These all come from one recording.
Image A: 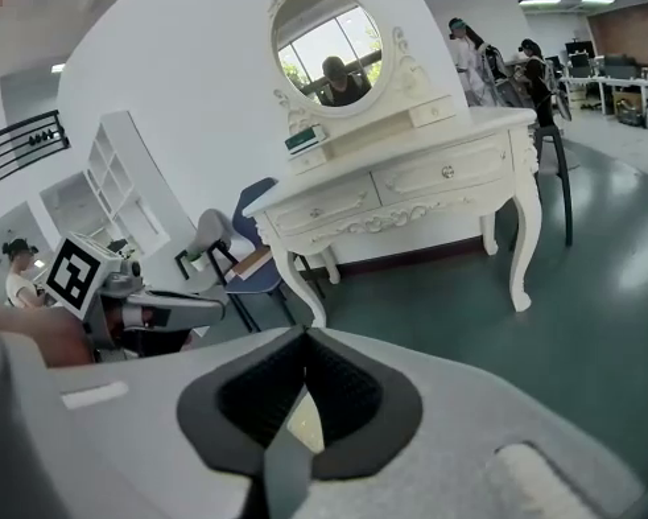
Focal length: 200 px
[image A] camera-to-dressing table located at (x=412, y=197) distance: 53.5 cm
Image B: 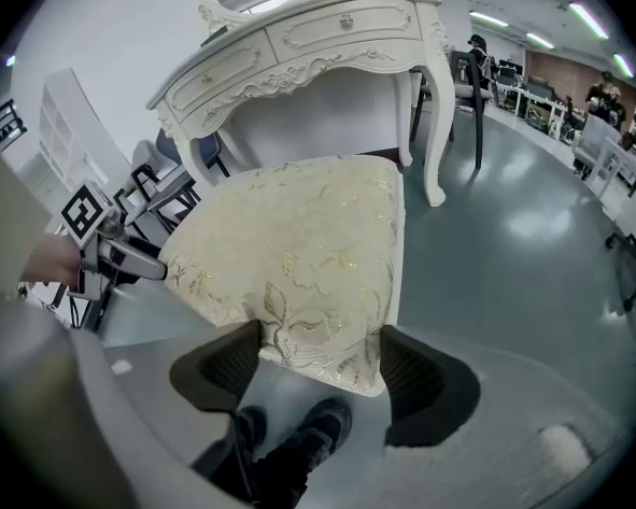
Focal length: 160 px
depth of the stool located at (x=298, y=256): 11.0 cm
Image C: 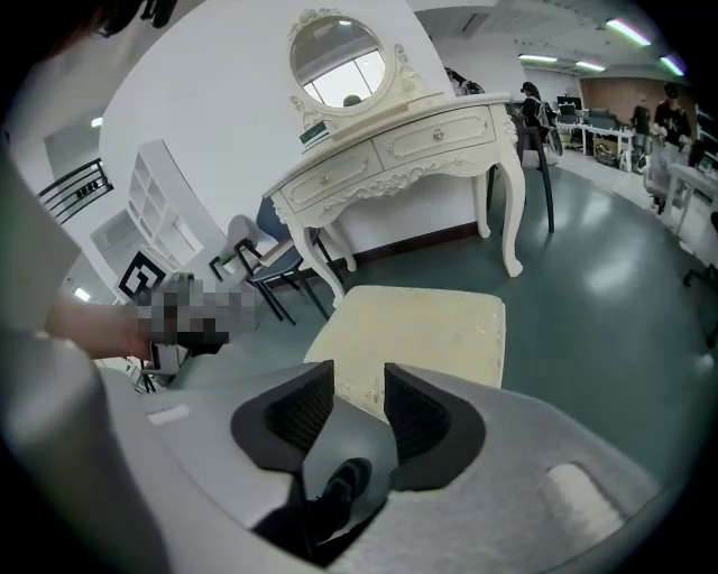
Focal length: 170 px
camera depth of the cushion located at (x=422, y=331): 27.3 cm
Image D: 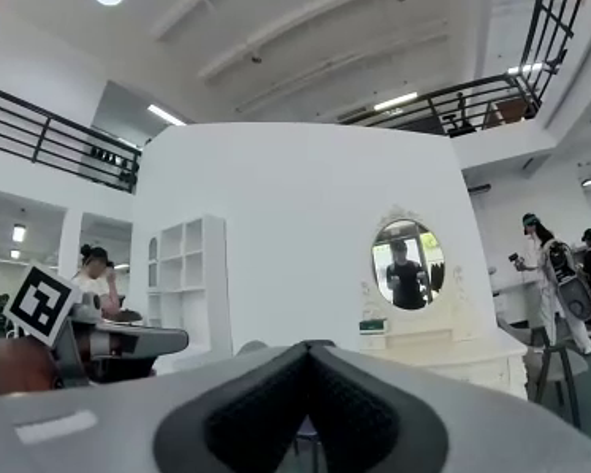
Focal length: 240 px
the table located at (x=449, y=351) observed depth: 94.7 cm
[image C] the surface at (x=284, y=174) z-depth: 53.1 cm
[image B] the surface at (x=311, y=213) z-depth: 12.3 cm
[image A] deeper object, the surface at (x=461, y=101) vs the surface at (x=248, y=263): the surface at (x=248, y=263)
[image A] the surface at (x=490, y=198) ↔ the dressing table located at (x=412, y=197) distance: 22.3 cm
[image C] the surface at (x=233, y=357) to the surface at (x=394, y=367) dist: 163.1 cm
